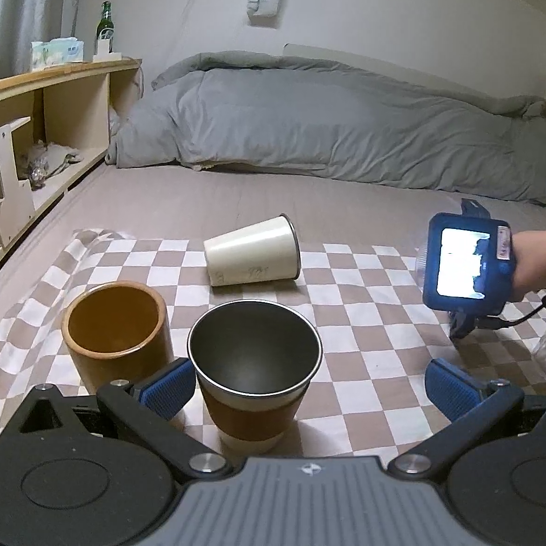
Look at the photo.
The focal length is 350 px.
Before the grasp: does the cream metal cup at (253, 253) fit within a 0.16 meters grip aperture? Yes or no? Yes.
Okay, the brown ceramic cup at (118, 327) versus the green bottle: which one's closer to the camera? brown ceramic cup
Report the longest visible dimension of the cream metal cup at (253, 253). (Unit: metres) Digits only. 0.108
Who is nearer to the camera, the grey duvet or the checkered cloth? checkered cloth
